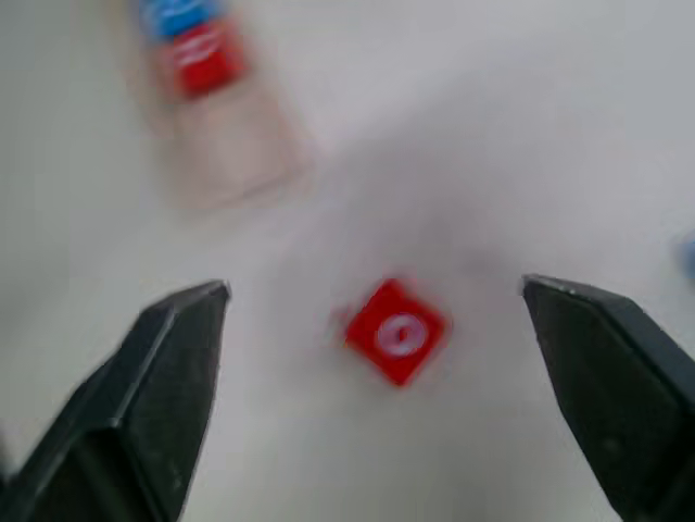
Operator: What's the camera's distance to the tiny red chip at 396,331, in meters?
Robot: Roughly 0.153 m
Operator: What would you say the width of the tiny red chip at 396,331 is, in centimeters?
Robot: Roughly 2.9 cm
